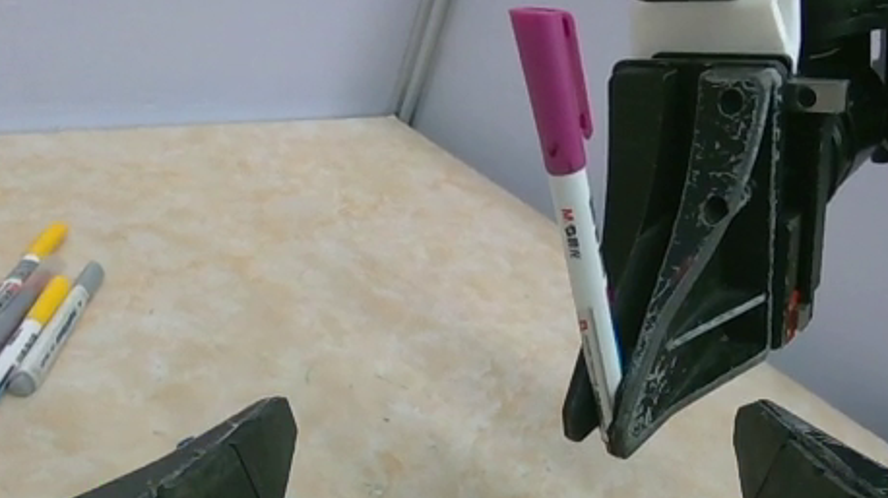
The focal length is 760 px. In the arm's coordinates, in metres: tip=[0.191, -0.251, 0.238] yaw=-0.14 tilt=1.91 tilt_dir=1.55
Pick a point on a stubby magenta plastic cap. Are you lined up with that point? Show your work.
Stubby magenta plastic cap: at (547, 86)
Where the gripper would land if it went straight down: below the picture
Gap right in the picture ≈ -0.010 m
Gap up in the picture ≈ 0.065 m
Picture right, in the arm's axes = (cos(yaw), sin(yaw)) = (cos(-0.14), sin(-0.14)) = (0.990, -0.140)
Picture up, in the arm's axes = (-sin(yaw), cos(yaw)) = (0.140, 0.990)
Move = gap right × picture right + gap up × picture up = -0.010 × (0.990, -0.140) + 0.065 × (0.140, 0.990) = (-0.001, 0.066) m
New position = tip + move = (0.191, -0.251) + (-0.001, 0.066) = (0.190, -0.185) m
Distance to move = √((-0.001)² + 0.066²) = 0.066 m
Lined up (within 0.02 m)? 0.066 ≥ 0.02, so no
